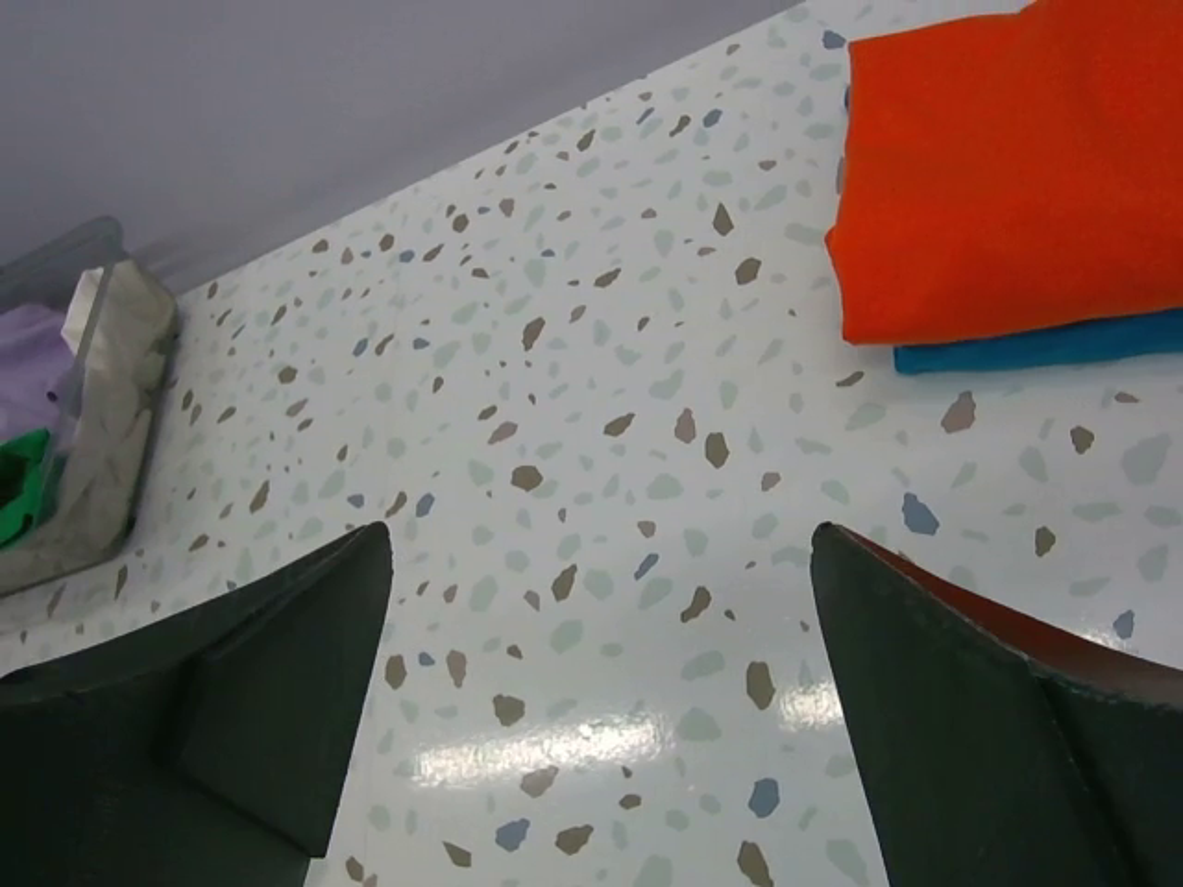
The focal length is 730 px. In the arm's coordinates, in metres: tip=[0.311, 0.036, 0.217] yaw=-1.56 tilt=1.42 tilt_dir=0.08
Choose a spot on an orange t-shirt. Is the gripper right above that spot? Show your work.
Orange t-shirt: pixel (1012, 204)
Spot straight below the gripper: (806, 712)
Offset right in the picture ~ 0.120 m
Offset up in the picture ~ 0.167 m
Picture right, in the arm's axes = (cos(yaw), sin(yaw)) = (cos(-1.56), sin(-1.56)) = (0.011, -1.000)
Picture up, in the arm's axes = (-sin(yaw), cos(yaw)) = (1.000, 0.011)
Move = offset right * picture right + offset up * picture up = 0.120 * (0.011, -1.000) + 0.167 * (1.000, 0.011) = (0.168, -0.118) m
New position = tip + move = (0.311, 0.036) + (0.168, -0.118) = (0.479, -0.082) m
Distance to move = sqrt(0.168**2 + (-0.118)**2) = 0.205 m
Lined up (within 0.02 m)? 0.205 >= 0.02, so no
